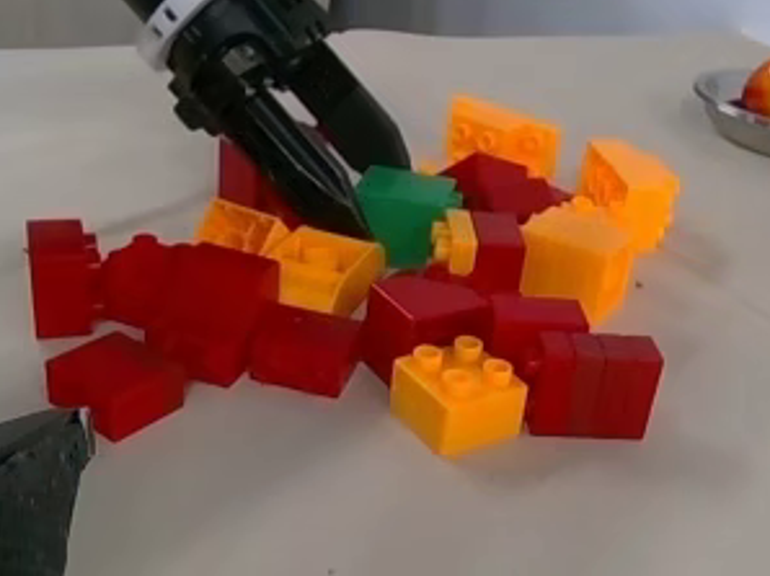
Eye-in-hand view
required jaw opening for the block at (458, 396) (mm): 42
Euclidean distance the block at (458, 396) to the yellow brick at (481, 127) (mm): 231
